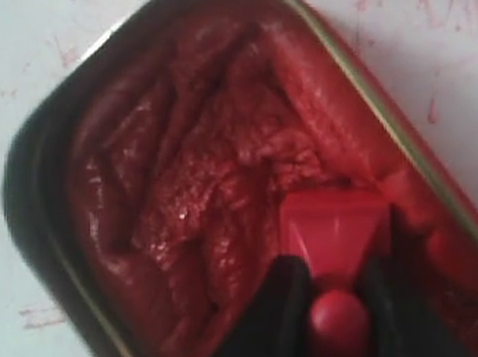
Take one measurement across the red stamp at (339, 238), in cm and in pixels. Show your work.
True span: about 1.8 cm
Edge pixels: (280, 238), (390, 238)
Apparent span = 390 - 280 = 110 px
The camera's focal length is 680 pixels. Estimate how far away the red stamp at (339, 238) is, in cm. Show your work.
Depth = focal length * true span / apparent span = 680 * 1.8 / 110 = 11.1 cm
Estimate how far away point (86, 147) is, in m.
0.141
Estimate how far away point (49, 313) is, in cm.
17.6
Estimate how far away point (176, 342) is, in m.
0.142
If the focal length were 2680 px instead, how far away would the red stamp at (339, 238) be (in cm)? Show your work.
Depth = focal length * true span / apparent span = 2680 * 1.8 / 110 = 43.9 cm
